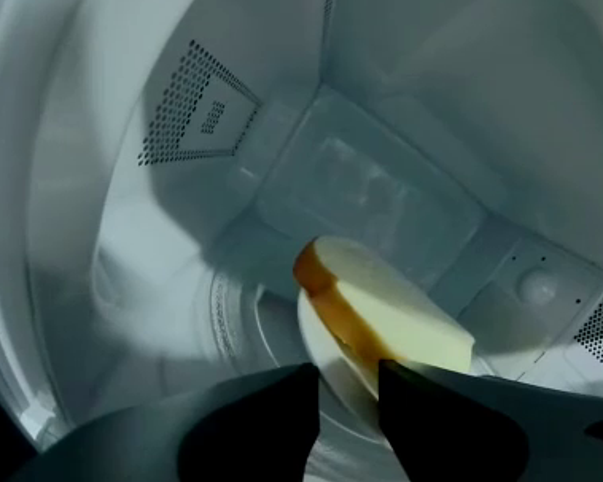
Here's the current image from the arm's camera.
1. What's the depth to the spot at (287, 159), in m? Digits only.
0.269
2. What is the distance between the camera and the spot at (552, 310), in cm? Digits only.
14.1
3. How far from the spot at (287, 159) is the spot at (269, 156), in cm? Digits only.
2.3
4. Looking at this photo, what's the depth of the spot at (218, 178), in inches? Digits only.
7.8
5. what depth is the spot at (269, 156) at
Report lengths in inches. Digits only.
10.0
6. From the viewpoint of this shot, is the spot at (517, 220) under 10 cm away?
no
